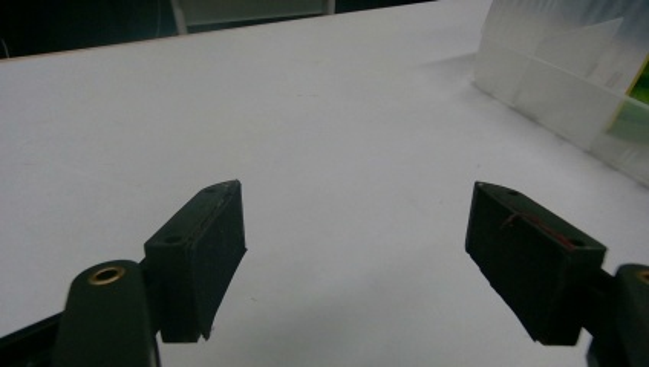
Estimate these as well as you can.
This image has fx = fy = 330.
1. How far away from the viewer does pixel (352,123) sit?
280 mm.
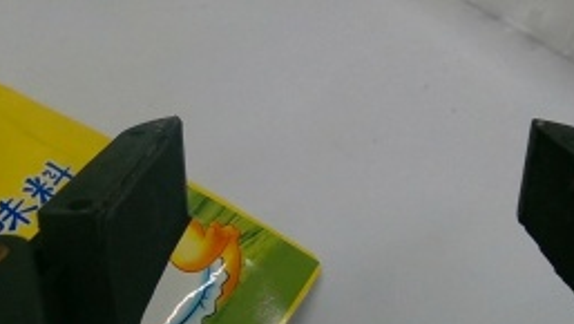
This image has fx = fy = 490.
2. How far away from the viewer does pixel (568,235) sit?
85 mm.
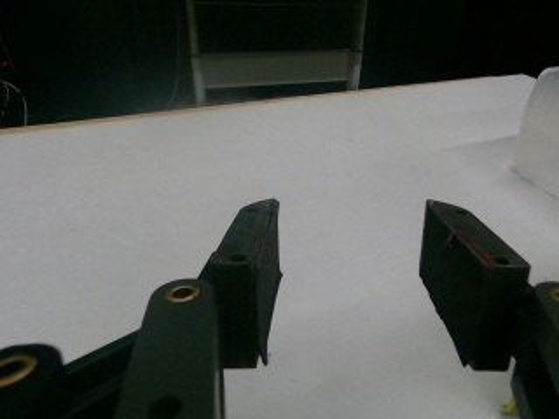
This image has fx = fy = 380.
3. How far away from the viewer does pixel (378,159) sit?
363 mm.
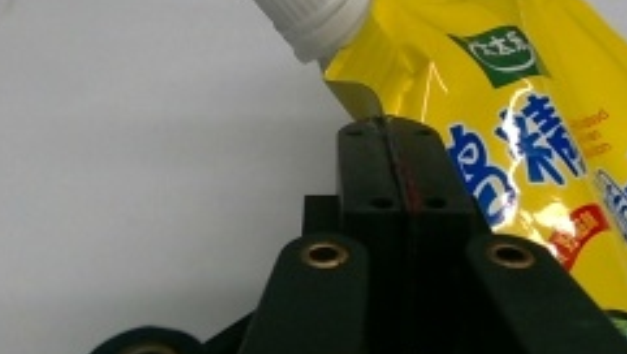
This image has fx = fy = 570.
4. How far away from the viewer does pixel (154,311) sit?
158 mm.
